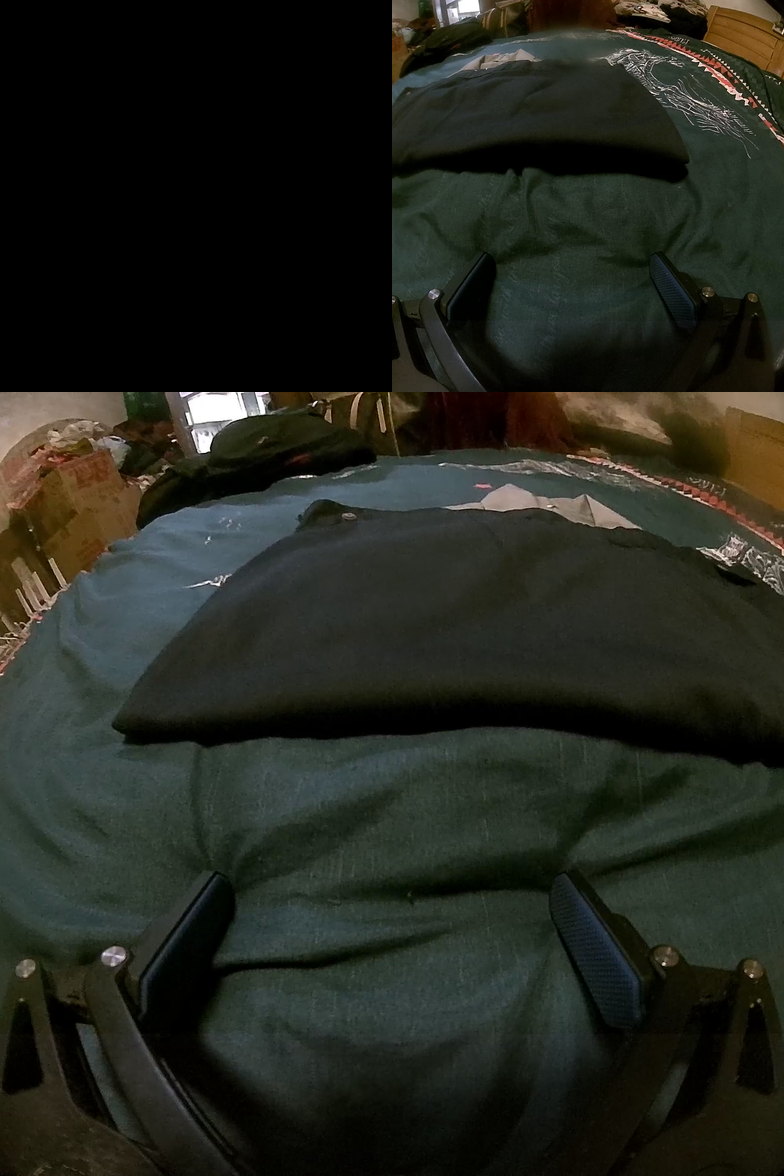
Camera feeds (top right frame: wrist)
The distance between the lens and the spot at (599, 128) is 12 centimetres.
In this image, the depth of the spot at (539, 204) is roughly 11 centimetres.
Looking at the spot at (679, 141) and the spot at (546, 217), the one further back is the spot at (679, 141).
Relative to the camera, the spot at (679, 187) sits at a depth of 12 centimetres.
From where the picture was taken, the spot at (655, 311) is about 8 centimetres away.
